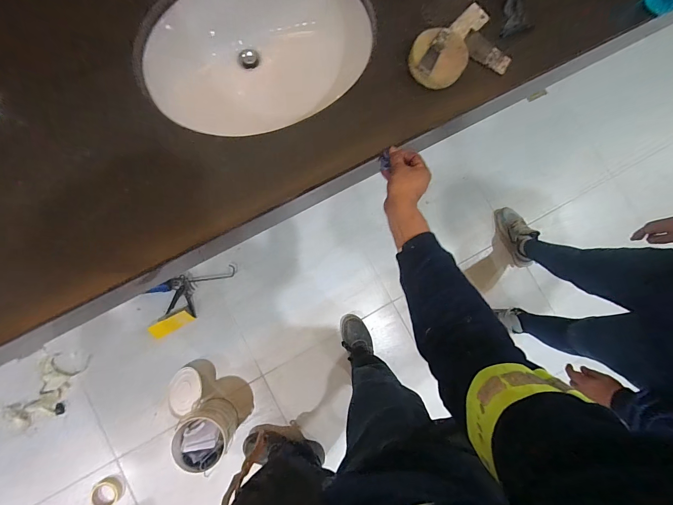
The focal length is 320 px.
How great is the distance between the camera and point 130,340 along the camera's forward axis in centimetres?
127.4

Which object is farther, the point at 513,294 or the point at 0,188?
the point at 513,294

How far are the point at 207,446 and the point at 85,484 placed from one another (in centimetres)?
55.7

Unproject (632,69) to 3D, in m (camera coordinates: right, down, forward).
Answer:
(1.254, -0.774, 1.358)

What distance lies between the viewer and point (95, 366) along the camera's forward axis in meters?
1.273

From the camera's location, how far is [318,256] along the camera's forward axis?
1.341 m

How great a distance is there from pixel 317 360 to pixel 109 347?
32.81 inches

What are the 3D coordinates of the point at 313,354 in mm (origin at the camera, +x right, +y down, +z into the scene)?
(-97, 434, 1358)

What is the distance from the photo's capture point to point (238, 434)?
1.258 metres

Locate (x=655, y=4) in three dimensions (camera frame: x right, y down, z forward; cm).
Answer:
(61.1, -47.4, 61.4)

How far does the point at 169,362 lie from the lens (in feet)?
4.239

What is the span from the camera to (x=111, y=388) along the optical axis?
1.269 metres

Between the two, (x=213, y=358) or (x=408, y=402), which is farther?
(x=213, y=358)

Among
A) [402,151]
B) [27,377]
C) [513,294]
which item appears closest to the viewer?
[402,151]

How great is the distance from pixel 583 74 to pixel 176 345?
2214 mm

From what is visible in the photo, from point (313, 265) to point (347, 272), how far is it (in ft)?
0.471

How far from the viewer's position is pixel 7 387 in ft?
4.021

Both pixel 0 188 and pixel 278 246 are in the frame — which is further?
pixel 278 246

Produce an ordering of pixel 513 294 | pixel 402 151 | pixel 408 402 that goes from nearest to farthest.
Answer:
1. pixel 402 151
2. pixel 408 402
3. pixel 513 294

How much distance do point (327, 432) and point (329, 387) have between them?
172 millimetres

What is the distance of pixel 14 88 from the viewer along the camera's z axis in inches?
28.95

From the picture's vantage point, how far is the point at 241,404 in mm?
1297

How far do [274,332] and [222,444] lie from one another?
42.5cm
